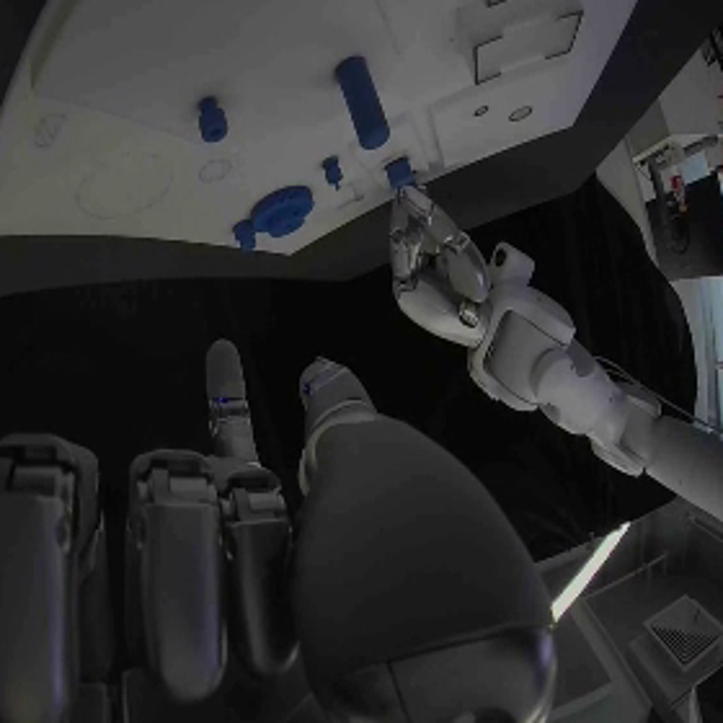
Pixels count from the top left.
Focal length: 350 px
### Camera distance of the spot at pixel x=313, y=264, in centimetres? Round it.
63 cm

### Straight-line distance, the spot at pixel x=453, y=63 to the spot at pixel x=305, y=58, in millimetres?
113 mm

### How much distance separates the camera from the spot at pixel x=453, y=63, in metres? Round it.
0.20 m

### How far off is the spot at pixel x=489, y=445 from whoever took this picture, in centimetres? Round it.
114 cm

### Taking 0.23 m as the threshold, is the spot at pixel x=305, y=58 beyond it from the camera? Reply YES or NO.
NO

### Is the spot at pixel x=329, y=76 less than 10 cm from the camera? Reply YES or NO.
NO

